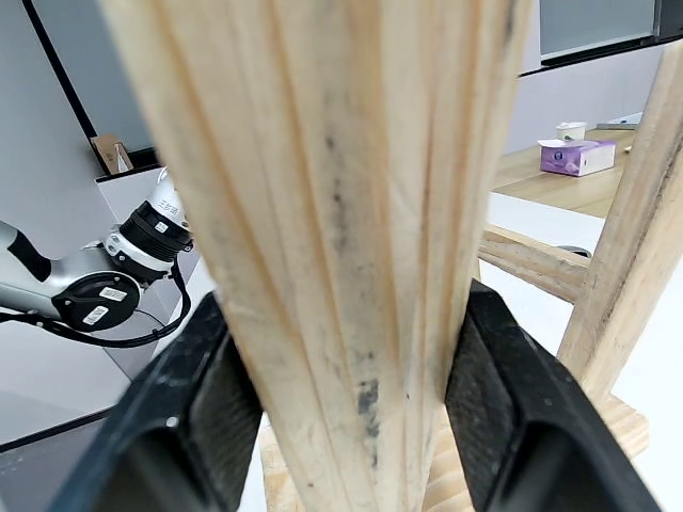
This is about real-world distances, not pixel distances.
- straight-line distance the spot at pixel (215, 19) to the spot at pixel (362, 99): 0.020 m
- the spot at pixel (356, 258) z distance from camera: 0.054 m
- viewer distance to the spot at pixel (519, 344): 0.060 m
